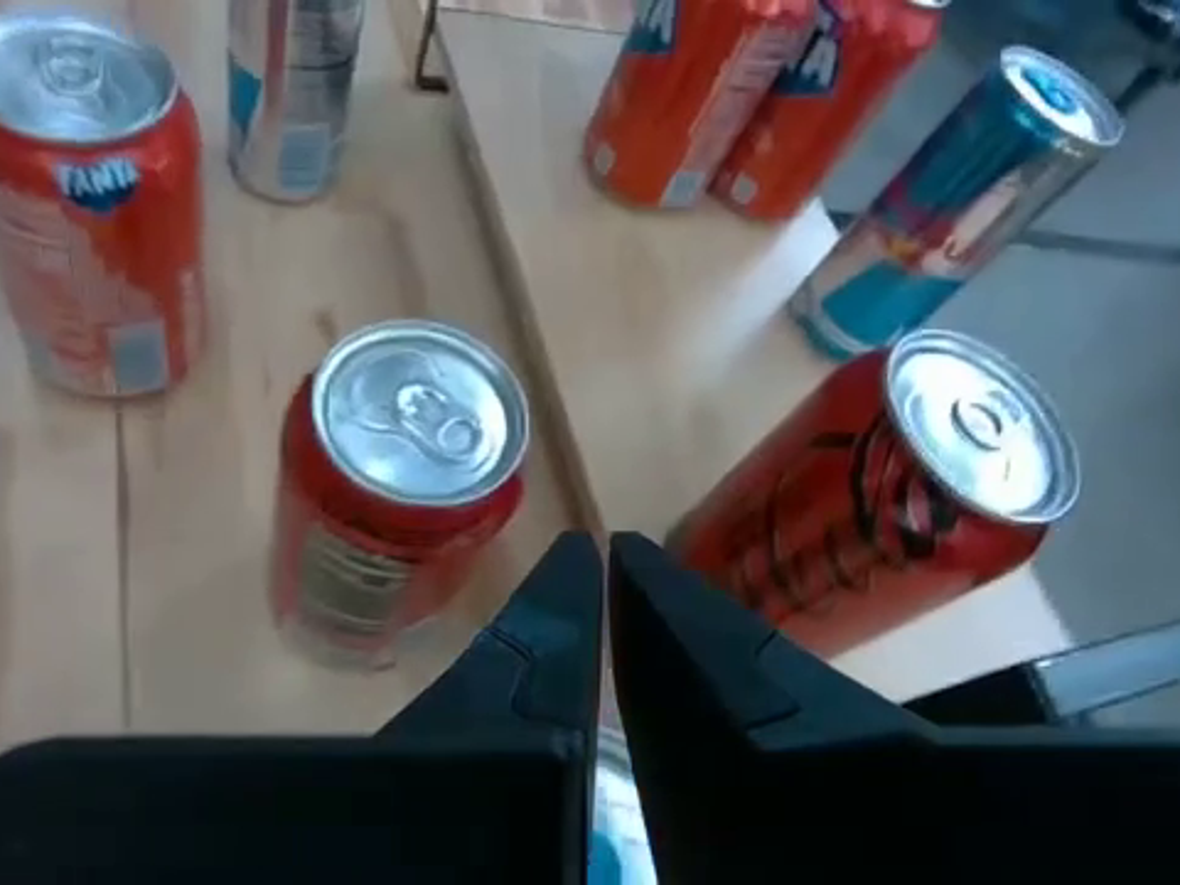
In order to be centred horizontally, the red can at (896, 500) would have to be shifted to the left.
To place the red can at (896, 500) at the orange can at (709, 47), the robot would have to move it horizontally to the left in the image.
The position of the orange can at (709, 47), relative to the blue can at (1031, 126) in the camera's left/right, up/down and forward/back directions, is 10.2 cm to the left, 4.7 cm up and 4.2 cm forward.
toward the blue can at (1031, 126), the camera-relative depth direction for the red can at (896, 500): farther
